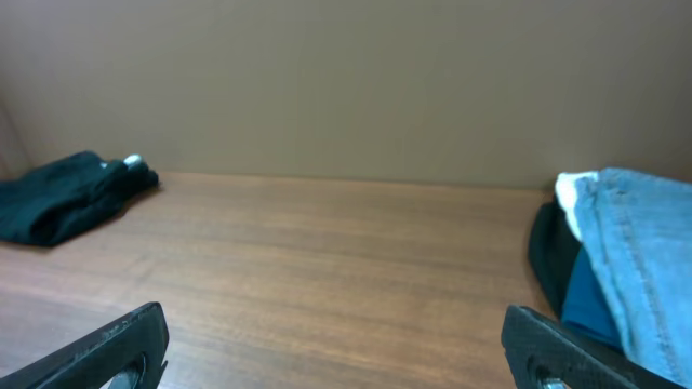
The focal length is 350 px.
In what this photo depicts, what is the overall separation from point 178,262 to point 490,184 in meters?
0.497

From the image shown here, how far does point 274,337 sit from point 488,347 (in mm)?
199

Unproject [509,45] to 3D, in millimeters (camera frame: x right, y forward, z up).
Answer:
(235, 490, 208)

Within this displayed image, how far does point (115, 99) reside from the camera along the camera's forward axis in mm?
722

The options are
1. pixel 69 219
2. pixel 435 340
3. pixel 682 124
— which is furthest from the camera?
pixel 69 219

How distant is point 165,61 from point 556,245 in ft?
2.286

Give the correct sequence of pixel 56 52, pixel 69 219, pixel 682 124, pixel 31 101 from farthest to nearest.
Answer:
pixel 31 101 > pixel 56 52 > pixel 69 219 > pixel 682 124

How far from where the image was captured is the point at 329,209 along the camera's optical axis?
0.567 meters

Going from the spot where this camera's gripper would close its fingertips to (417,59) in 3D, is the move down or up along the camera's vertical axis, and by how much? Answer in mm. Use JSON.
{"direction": "up", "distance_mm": 237}

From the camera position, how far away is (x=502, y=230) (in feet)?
1.570

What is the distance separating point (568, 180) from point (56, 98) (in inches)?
40.08

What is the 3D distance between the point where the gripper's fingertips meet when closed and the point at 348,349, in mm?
250

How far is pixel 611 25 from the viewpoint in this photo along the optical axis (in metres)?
0.450

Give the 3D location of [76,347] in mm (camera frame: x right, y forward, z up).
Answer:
(-51, 67, -30)

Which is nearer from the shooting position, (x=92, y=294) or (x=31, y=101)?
(x=92, y=294)

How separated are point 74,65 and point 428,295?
2.663 feet

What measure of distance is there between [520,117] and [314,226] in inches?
13.96

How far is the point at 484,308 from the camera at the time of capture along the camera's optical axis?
0.354 m

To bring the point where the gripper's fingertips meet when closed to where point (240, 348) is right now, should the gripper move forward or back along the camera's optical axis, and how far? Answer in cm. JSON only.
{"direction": "forward", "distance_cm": 23.5}

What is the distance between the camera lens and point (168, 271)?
0.446m

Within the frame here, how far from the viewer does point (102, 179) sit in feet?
1.998

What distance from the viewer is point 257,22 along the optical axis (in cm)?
56.6

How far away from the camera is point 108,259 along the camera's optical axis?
0.479 meters

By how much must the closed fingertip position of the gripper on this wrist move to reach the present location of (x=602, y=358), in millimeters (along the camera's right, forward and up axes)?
(49, -30, 4)

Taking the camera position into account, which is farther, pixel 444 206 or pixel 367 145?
pixel 367 145

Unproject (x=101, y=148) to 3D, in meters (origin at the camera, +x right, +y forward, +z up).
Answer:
(-0.557, 0.802, 0.103)
